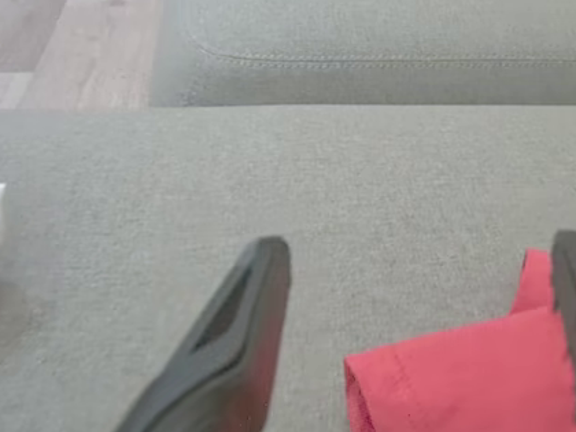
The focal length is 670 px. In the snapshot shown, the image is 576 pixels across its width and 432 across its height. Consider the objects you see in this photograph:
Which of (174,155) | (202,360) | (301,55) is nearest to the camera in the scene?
(202,360)

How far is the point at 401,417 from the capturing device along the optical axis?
22.1 centimetres

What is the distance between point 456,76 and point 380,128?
0.689 feet

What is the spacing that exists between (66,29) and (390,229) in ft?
4.102

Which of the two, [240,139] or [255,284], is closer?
[255,284]

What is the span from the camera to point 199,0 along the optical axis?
66.2 cm

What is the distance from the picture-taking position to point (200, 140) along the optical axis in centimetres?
41.4

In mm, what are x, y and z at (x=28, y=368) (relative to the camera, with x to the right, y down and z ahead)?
(-96, 57, 275)

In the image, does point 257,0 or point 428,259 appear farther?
point 257,0

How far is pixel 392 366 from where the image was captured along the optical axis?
0.232 metres

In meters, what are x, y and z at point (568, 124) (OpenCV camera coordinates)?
(0.191, -0.063, 0.433)

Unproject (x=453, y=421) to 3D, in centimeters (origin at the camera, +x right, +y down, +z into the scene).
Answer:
(5.5, 6.8, 21.8)

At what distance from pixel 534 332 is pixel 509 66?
42.6 cm

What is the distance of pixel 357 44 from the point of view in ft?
1.969

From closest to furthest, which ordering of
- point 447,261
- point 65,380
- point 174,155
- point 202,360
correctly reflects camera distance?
1. point 202,360
2. point 65,380
3. point 447,261
4. point 174,155

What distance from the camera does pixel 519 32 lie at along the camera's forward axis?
61.6cm

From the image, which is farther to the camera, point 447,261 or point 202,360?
point 447,261

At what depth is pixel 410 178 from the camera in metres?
0.369

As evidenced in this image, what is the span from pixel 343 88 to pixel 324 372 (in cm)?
37.5

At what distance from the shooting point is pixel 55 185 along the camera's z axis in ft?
1.219

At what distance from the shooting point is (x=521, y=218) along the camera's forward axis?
335 mm

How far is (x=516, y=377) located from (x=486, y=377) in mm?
11
